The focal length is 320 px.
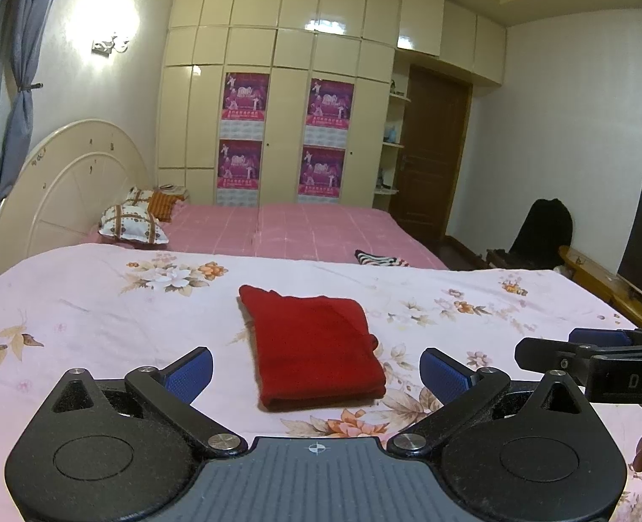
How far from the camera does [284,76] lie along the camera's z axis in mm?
2277

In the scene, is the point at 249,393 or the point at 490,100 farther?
the point at 490,100

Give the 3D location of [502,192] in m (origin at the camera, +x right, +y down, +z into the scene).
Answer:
(1.703, -0.656, 2.555)

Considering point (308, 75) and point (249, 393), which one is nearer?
point (249, 393)

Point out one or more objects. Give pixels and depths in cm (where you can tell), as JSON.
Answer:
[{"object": "cream wardrobe doors", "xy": [288, 130], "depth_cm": 249.6}, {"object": "striped black-and-white cloth", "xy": [381, 259]}, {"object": "folded red knit garment", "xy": [315, 348]}, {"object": "pale pink floral bedsheet", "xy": [106, 304], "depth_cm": 50.1}]

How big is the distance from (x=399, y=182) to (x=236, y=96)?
1811mm

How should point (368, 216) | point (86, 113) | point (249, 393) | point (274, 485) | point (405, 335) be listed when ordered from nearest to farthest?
point (274, 485)
point (249, 393)
point (405, 335)
point (86, 113)
point (368, 216)

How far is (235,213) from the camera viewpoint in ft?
7.101

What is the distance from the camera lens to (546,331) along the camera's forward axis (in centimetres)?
61.7

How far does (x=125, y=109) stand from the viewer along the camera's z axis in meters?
1.600

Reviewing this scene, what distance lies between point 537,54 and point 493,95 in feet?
2.447

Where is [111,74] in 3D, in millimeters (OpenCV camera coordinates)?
(-1214, -1109, 1289)

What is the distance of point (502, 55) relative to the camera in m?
2.194

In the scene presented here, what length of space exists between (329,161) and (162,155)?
4.782ft

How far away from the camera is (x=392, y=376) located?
46.2 centimetres

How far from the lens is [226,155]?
2.488 meters

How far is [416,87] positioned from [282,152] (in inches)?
60.75

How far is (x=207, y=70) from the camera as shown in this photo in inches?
83.78
